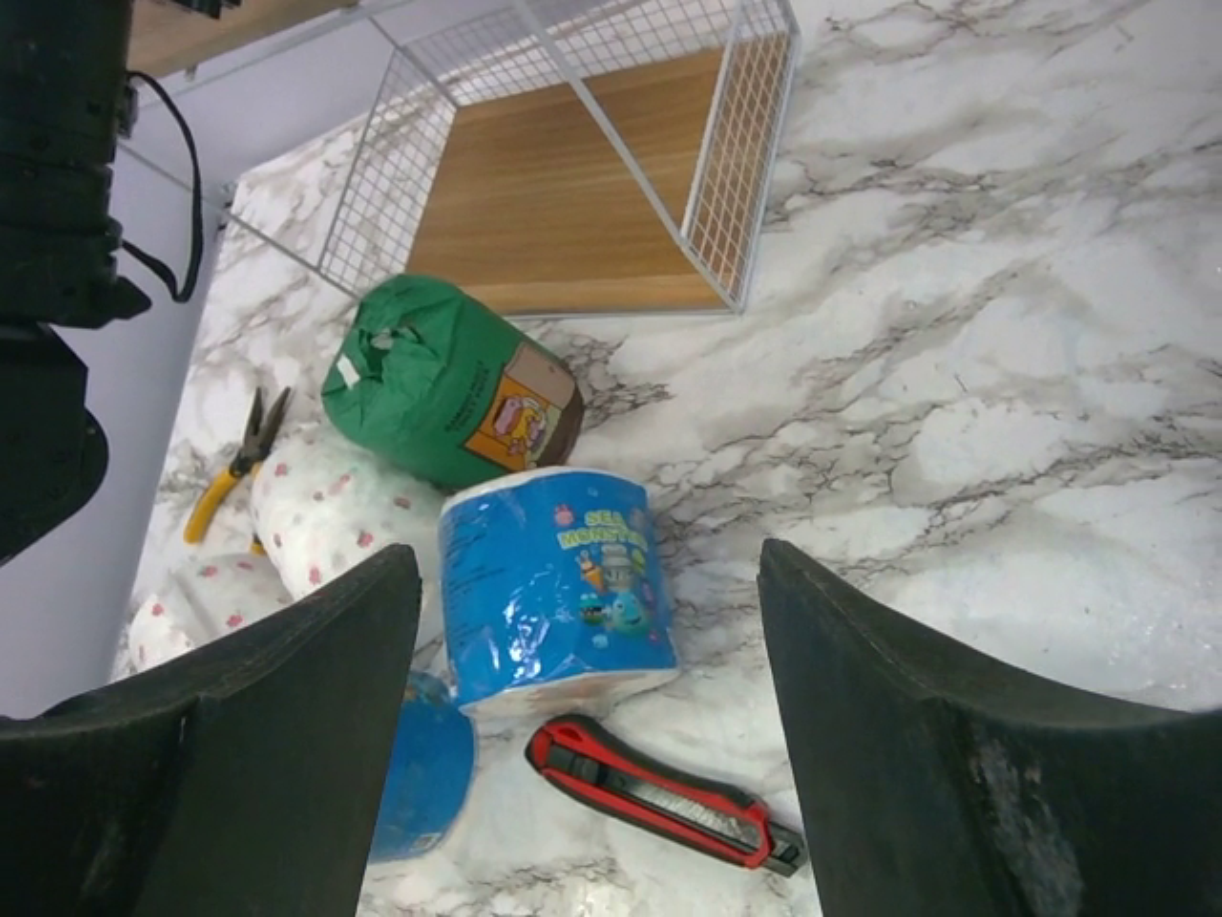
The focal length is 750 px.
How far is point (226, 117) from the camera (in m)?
0.75
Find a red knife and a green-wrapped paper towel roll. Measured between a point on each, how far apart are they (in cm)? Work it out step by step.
Red knife: at (690, 810), depth ≈ 36.7 cm
Green-wrapped paper towel roll: at (440, 386), depth ≈ 38.7 cm
Difference across the image ≈ 24.6 cm
Depth difference = 38.7 − 36.7 = 2.0 cm
Total distance = √(difference across the image² + depth difference²) = √(24.6² + 2.0²) = 24.7 cm
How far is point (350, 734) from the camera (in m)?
0.11
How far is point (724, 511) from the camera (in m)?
0.42
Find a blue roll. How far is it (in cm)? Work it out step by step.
Pixel: (554, 597)
Edge pixels: (444, 607), (661, 573)
Size in the image = √((661 − 444)² + (607 − 573)²) = 220 px
Physical size ≈ 10.7 cm
Depth = focal length × physical size / size in the image = 750 × 10.7 / 220 = 36.5 cm
